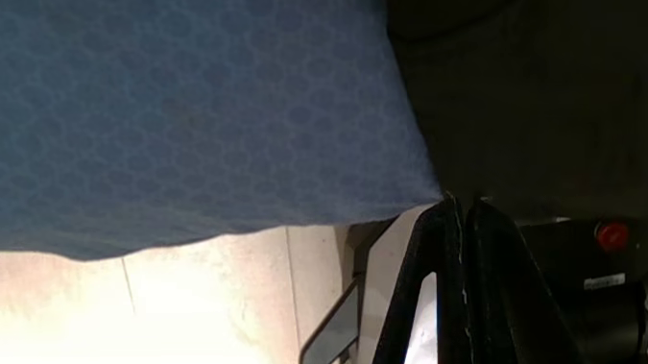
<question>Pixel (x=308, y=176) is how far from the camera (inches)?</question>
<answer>The depth is 7.4 in.</answer>
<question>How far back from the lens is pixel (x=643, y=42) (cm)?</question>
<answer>Estimated at 15.6 cm.</answer>
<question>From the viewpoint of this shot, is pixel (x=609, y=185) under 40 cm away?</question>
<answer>Yes.</answer>
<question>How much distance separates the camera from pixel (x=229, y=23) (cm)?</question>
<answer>15.6 cm or so.</answer>
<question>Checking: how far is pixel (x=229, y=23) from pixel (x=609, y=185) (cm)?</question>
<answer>Estimated: 13.0 cm.</answer>
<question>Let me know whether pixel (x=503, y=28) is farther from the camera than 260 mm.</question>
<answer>No.</answer>
